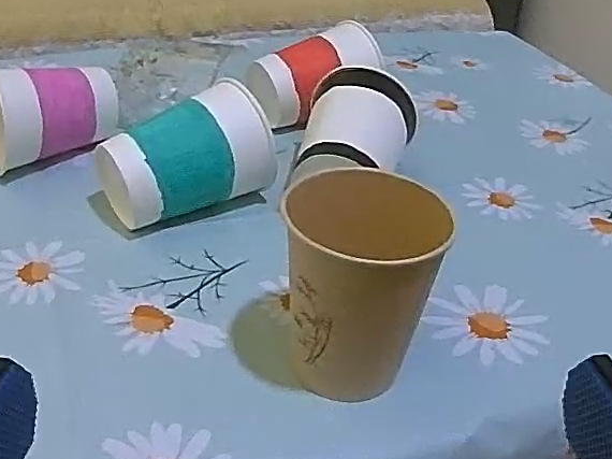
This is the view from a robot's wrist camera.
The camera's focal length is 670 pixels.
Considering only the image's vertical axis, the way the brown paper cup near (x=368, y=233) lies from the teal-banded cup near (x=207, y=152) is down.
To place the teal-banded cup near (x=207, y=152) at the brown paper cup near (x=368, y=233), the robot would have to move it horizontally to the right in the image.
